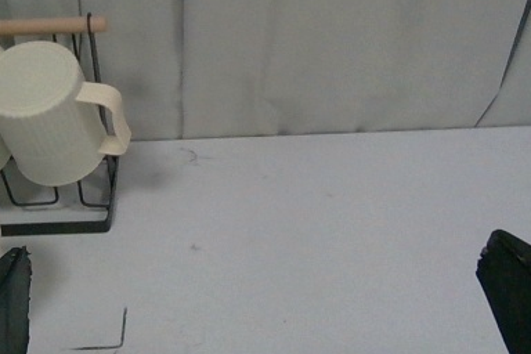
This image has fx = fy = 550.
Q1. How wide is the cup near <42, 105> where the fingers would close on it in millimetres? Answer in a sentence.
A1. It's about 83 mm across.

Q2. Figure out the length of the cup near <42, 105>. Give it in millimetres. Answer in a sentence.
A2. I'd guess 118 mm.

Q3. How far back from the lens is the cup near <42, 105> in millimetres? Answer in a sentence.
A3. The cup near <42, 105> sits about 395 mm away.

